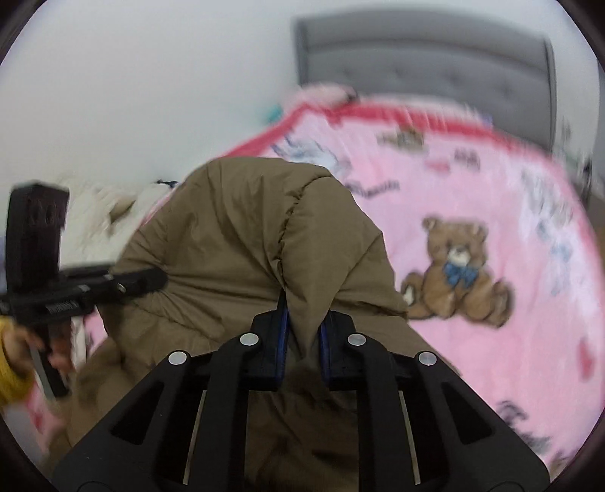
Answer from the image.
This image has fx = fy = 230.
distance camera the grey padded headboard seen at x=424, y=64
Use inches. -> Roughly 31.8 in from the viewpoint.
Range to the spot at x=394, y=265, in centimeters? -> 33.5 cm from the camera.
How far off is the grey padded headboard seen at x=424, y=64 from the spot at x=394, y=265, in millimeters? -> 1146 mm
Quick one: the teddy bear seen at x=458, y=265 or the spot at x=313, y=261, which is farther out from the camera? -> Farther: the teddy bear seen at x=458, y=265
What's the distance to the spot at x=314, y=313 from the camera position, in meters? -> The depth is 0.093 m.
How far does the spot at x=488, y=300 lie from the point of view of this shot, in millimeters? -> Around 249 mm.
